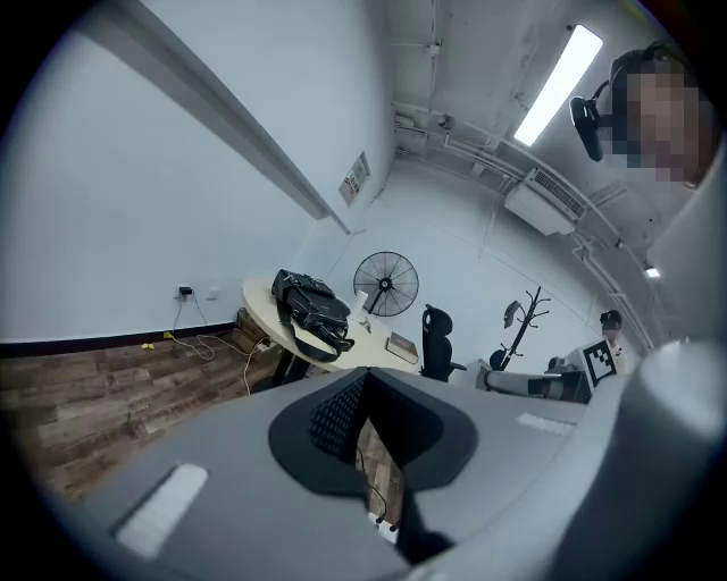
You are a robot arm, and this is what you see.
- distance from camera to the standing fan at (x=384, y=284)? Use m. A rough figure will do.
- 1.98 metres.
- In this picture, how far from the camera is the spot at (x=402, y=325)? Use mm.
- 2072 millimetres.
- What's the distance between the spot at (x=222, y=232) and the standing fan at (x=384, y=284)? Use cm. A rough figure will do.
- 161 centimetres.
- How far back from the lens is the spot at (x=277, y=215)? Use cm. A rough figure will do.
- 122 centimetres.
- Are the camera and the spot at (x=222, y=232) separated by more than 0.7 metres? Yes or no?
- Yes.
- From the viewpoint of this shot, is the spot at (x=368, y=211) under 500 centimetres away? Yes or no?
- Yes.
